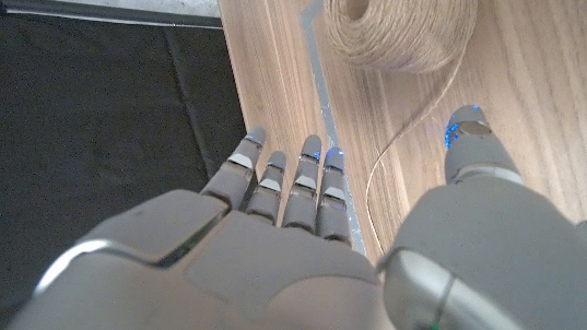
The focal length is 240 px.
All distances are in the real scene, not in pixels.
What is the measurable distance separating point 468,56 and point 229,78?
48.0 centimetres

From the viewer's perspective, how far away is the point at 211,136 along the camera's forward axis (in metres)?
0.519

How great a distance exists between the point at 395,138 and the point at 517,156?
0.340 ft

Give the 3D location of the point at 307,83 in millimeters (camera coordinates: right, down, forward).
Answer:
(22, -107, 349)

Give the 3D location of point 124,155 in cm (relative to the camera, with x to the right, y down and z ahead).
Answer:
(-28.3, -1.4, 44.0)

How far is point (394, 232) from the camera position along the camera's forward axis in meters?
0.268

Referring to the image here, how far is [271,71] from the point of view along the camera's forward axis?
1.375ft

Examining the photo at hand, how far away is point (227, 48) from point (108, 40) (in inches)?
8.30

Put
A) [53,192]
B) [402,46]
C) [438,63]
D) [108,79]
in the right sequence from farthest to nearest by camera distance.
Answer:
[108,79] → [53,192] → [438,63] → [402,46]

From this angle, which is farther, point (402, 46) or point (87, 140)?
point (87, 140)

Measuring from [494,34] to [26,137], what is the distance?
0.577 metres

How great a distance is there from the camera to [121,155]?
1.440 feet

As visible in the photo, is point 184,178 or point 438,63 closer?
point 438,63

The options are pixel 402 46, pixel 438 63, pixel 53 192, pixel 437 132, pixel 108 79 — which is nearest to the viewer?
pixel 402 46

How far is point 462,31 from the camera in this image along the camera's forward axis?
0.556 ft

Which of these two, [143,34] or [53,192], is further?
[143,34]

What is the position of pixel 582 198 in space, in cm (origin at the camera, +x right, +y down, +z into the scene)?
(19.3, 2.0, 14.3)

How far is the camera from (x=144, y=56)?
48.7 cm

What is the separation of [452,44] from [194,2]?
23.21 inches

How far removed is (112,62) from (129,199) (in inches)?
8.80

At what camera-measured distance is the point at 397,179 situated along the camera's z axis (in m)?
0.255

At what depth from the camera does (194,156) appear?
494 millimetres

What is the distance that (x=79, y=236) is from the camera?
39.2 centimetres
